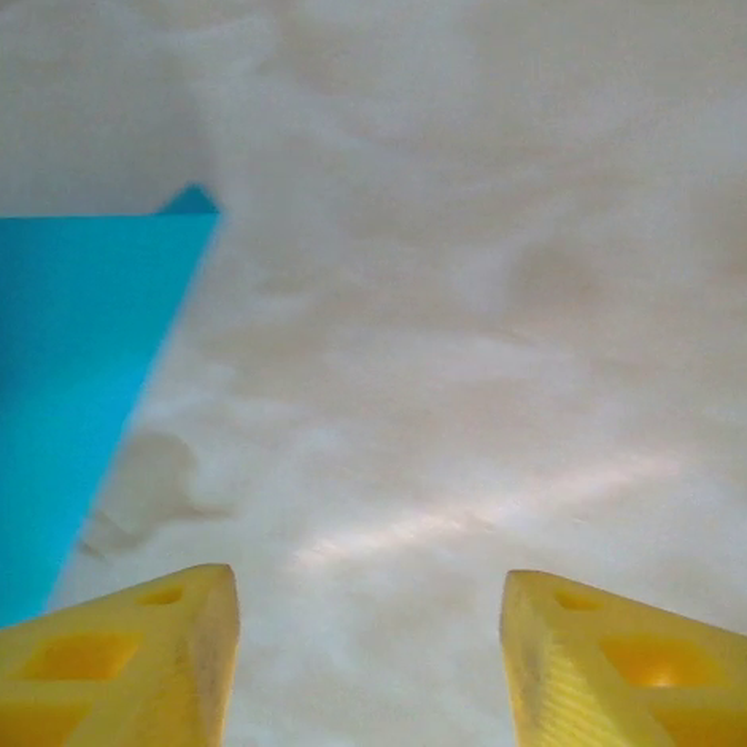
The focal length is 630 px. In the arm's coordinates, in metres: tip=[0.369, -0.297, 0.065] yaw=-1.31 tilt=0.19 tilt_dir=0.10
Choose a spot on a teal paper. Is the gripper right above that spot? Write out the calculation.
Teal paper: pixel (91, 286)
Spot straight below the gripper: (363, 460)
Error right in the image: about -0.055 m
Error up in the image: about 0.042 m
Image right, in the arm's axes = (cos(yaw), sin(yaw)) = (cos(-1.31), sin(-1.31)) = (0.258, -0.966)
Image up, in the arm's axes = (-sin(yaw), cos(yaw)) = (0.966, 0.258)
Move = error right * image right + error up * image up = -0.055 * (0.258, -0.966) + 0.042 * (0.966, 0.258) = (0.026, 0.064) m
New position = tip + move = (0.369, -0.297) + (0.026, 0.064) = (0.395, -0.233) m
Distance to move = sqrt(0.026^2 + 0.064^2) = 0.069 m
Lined up (within 0.02 m)? 0.069 >= 0.02, so no
